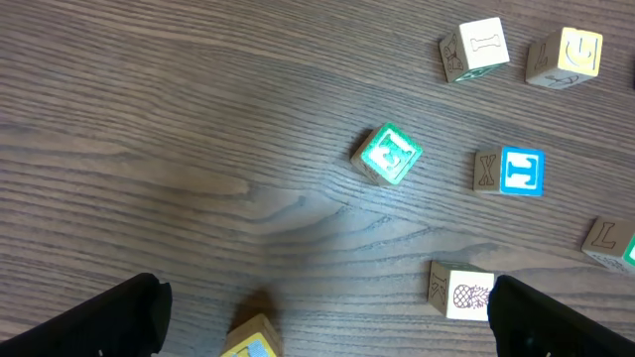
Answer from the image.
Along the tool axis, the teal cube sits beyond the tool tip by 12 cm.
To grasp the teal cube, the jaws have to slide right.
